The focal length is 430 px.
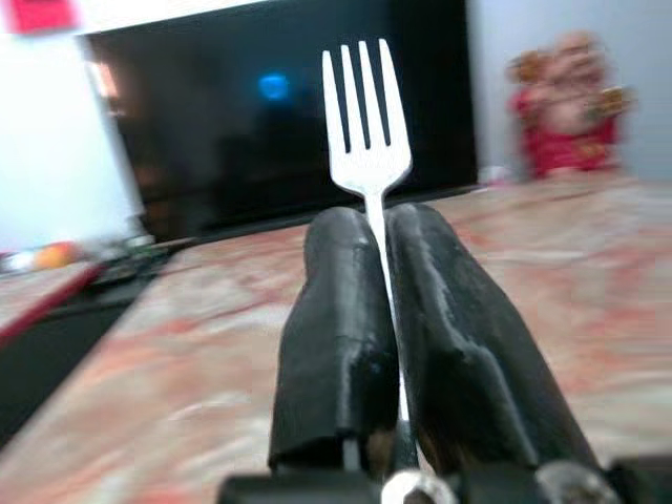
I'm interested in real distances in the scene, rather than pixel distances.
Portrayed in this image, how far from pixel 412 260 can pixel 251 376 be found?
0.340m

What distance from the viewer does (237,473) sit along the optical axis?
0.910 feet

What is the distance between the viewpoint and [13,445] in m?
0.352

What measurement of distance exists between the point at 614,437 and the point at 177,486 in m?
0.275

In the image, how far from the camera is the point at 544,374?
0.068 meters

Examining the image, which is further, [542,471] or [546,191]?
[546,191]

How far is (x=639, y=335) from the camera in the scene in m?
0.340

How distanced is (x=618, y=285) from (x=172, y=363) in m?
0.457

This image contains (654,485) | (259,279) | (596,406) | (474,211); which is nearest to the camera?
(654,485)

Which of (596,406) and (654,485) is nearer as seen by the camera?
(654,485)

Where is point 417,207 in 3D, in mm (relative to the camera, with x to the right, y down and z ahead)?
(17, -9, 92)

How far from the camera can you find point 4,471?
0.323 metres

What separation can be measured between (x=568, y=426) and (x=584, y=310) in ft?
1.247

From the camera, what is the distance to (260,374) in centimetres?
38.3

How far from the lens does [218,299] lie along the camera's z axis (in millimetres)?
568

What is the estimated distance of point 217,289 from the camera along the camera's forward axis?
0.612 m

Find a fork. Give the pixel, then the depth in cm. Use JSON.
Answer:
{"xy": [370, 170], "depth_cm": 11.7}

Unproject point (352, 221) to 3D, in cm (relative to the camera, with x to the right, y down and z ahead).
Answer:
(0.3, -0.6, 8.7)
